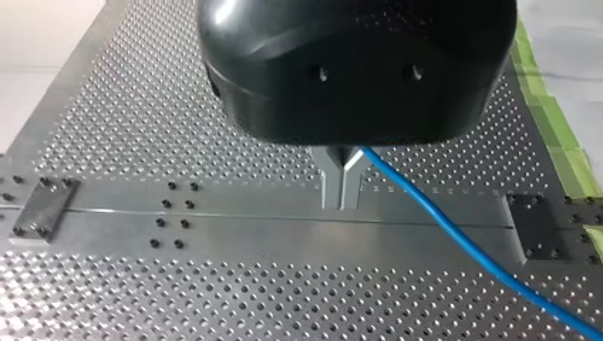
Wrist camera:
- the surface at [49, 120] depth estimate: 670 mm
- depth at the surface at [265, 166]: 611 mm
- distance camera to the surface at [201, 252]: 523 mm
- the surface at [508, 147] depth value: 638 mm
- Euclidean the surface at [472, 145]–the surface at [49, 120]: 645 mm
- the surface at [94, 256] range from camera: 518 mm
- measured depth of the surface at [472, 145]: 640 mm
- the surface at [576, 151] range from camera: 633 mm
